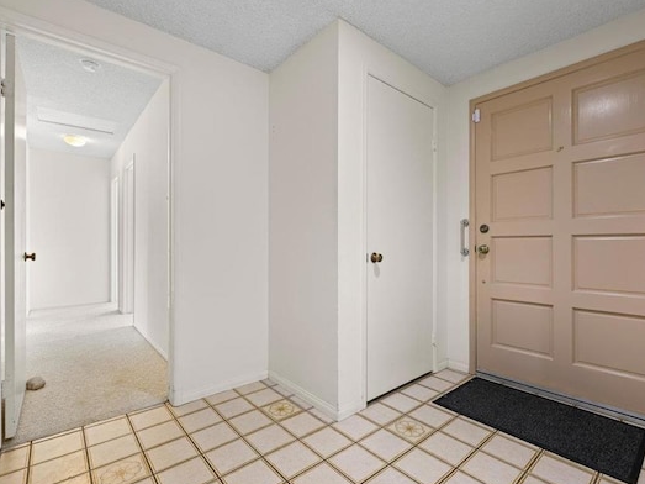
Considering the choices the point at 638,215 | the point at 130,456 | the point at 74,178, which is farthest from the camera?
the point at 74,178

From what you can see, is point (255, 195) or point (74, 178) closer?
point (255, 195)

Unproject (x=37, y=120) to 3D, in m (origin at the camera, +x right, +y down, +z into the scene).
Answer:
(-3.38, -1.44, 3.93)

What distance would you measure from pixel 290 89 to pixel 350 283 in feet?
4.86

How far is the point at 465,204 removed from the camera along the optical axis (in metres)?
2.76

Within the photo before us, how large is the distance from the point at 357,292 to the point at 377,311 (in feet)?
0.90

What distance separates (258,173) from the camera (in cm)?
260

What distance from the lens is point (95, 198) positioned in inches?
227

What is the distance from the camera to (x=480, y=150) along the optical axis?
267 cm

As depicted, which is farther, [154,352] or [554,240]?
[154,352]

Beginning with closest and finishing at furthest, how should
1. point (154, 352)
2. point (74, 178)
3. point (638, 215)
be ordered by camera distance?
point (638, 215) < point (154, 352) < point (74, 178)

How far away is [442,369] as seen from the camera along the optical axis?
2.79 meters

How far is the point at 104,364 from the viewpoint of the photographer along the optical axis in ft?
9.29

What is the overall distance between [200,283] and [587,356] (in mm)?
2642

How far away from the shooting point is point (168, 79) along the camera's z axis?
2245 mm

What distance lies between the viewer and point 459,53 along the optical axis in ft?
7.98

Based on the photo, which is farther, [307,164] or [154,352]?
[154,352]

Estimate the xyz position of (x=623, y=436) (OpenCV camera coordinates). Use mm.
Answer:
(1649, 1065, 1780)

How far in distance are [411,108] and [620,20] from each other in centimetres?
129

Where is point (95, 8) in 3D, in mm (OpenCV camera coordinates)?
(-1315, -1353, 1933)

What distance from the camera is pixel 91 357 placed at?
3013 millimetres

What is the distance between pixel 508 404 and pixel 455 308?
0.84m

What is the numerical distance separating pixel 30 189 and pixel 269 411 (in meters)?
5.67
